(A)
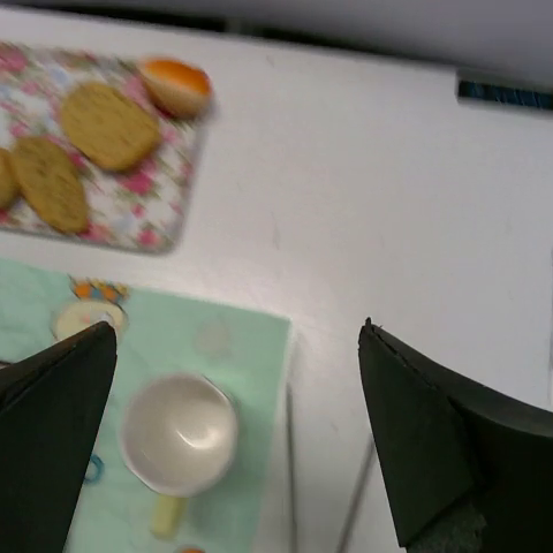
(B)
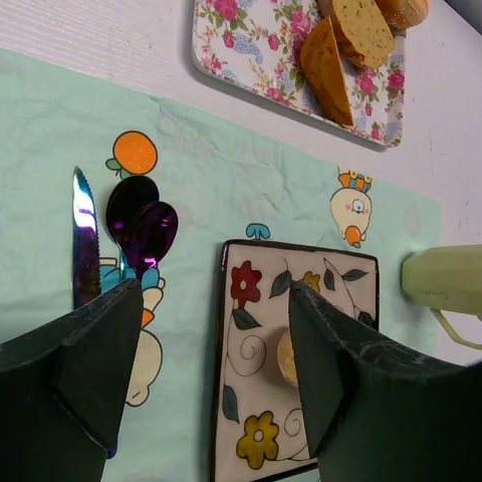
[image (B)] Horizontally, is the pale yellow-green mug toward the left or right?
right

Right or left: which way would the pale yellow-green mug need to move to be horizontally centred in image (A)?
right

